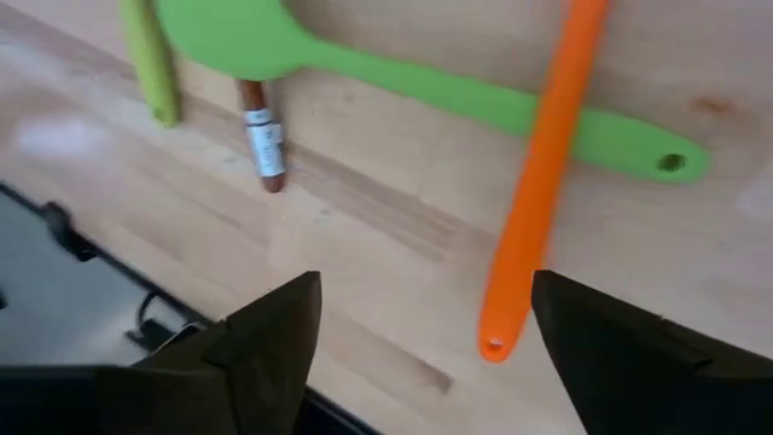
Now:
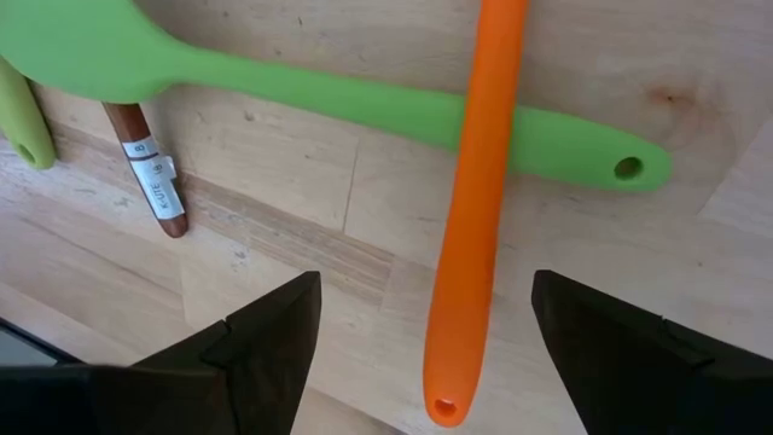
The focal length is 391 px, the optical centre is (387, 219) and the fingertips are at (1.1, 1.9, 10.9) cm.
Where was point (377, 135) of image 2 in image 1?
[459, 121]
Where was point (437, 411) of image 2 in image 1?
[487, 349]
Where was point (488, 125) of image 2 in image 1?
[558, 121]
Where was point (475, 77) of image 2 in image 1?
[550, 82]
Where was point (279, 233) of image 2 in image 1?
[361, 195]
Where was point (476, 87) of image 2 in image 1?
[550, 90]
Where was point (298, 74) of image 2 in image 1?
[405, 67]
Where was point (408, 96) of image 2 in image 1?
[493, 92]
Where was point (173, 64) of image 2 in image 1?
[303, 52]
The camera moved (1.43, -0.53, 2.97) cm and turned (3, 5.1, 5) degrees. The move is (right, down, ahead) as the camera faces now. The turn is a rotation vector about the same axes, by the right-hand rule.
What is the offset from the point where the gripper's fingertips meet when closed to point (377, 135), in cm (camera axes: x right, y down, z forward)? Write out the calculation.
Same point in image 1: (459, 121)
Lens distortion: small
Without the rotation = (459, 121) rotated by (-3, -5.1, -5) degrees = (415, 139)
Shift in x = 415 − 377 = 38 px
Pixels from centre = 415 − 387 = 28 px
Depth = (focal length × move right − pixels from centre × move ahead) / shift = (391 × 1.43 − 28 × 2.97) / 38 = (559.13 − 83.16) / 38 = 475.97 / 38 = 12.5 cm
Right of the camera = (x − centre x) × depth / focal length = (377 − 387) × 12.5 / 391 = -0.3 cm
Down from the camera = (y − centre y) × depth / focal length = (135 − 219) × 12.5 / 391 = -2.7 cm
From the fingertips = (right, down, depth) − fingertips = (-0.3, -2.7, 12.5) − (1.1, 1.9, 10.9) = (-1.4, -4.6, 1.6) cm
If I closed now, would that point be between the fingertips? no
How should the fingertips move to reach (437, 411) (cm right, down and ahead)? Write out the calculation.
Same point in image 1: (487, 349)
Lens distortion: small
Without the rotation = (487, 349) rotated by (-3, -5.1, -5) degrees = (464, 362)
Shift in y = 362 − 411 = -49 px
Pixels from centre = 362 − 219 = 143 px
Depth = (focal length × move down − pixels from centre × move ahead) / shift = (391 × (-0.53) − 143 × 2.97) / (-49) = (-207.23 − 424.71) / (-49) = -631.94 / (-49) = 12.9 cm
Right of the camera = (x − centre x) × depth / focal length = (437 − 387) × 12.9 / 391 = 1.6 cm
Down from the camera = (y − centre y) × depth / focal length = (411 − 219) × 12.9 / 391 = 6.3 cm
From the fingertips = (right, down, depth) − fingertips = (1.6, 6.3, 12.9) − (1.1, 1.9, 10.9) = (0.5, 4.4, 2.0) cm
If I closed now, would that point be between the fingertips? no
